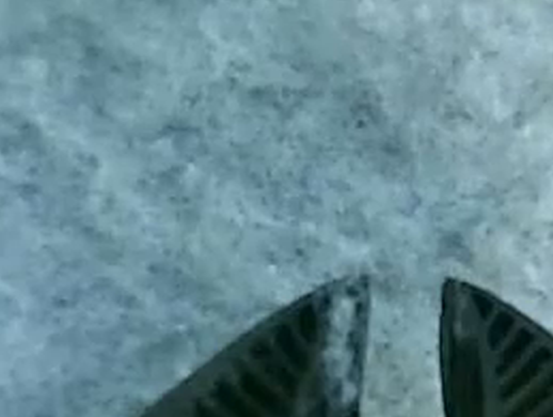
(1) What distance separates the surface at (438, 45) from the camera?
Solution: That's 13.1 centimetres.
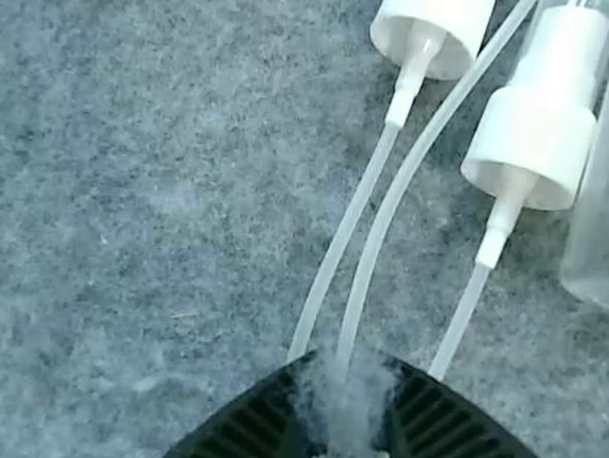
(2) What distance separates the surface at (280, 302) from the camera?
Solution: That's 14.6 centimetres.
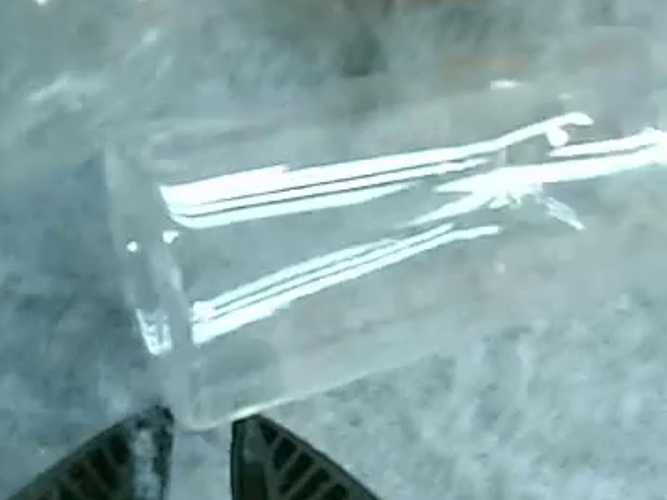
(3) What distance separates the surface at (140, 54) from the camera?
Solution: That's 14.0 centimetres.
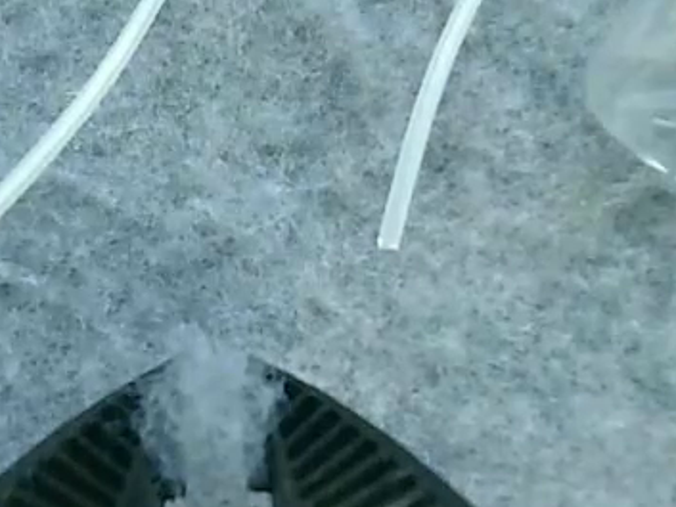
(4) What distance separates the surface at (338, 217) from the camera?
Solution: That's 13.8 centimetres.
